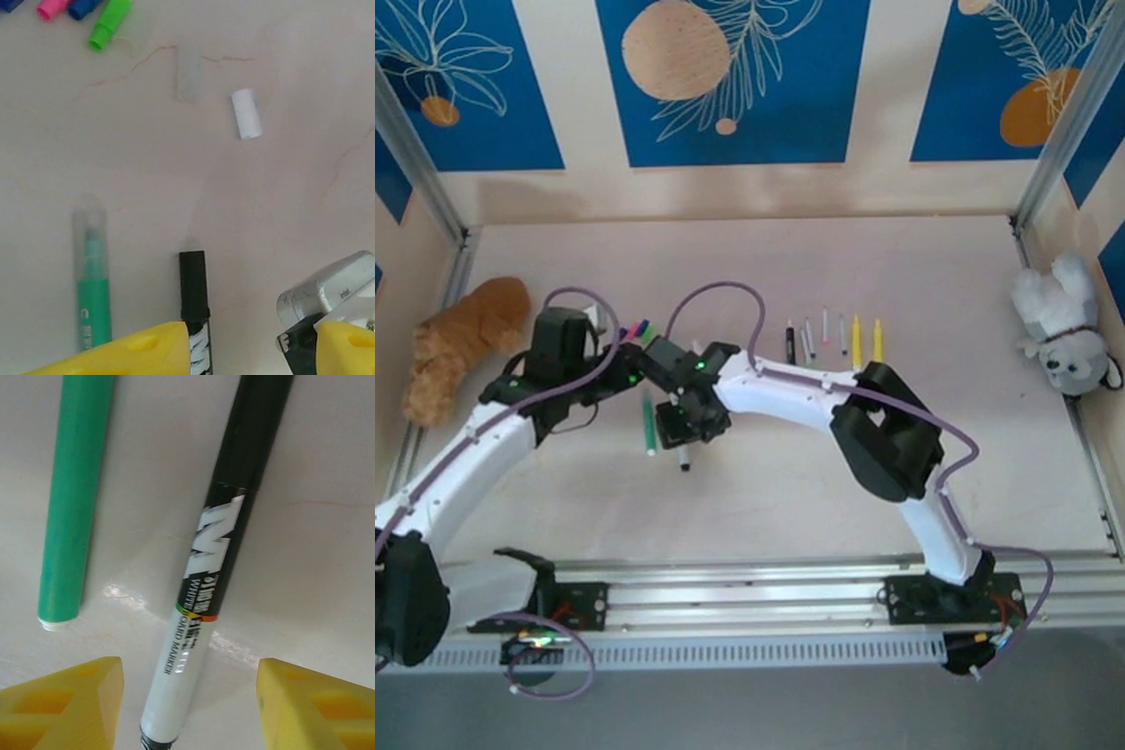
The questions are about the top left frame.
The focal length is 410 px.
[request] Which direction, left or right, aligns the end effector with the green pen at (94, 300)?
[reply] Left
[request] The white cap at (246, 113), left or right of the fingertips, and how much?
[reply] 0.3 cm left
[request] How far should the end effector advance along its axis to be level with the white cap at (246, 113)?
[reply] 19.5 cm
